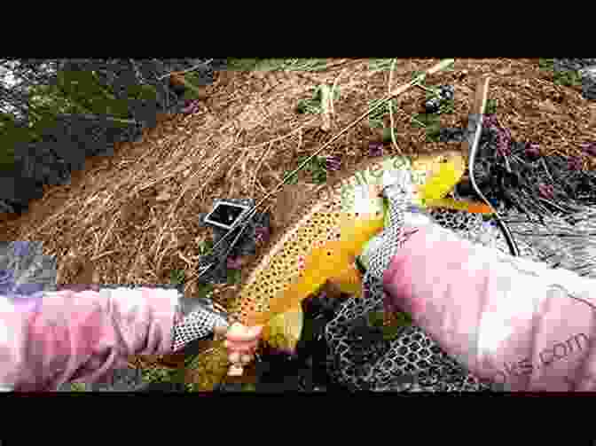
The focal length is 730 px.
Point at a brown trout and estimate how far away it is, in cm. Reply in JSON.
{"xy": [325, 250], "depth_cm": 116.7}
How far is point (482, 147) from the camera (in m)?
1.173
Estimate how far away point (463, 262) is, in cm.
107.5
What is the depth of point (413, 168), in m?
1.178
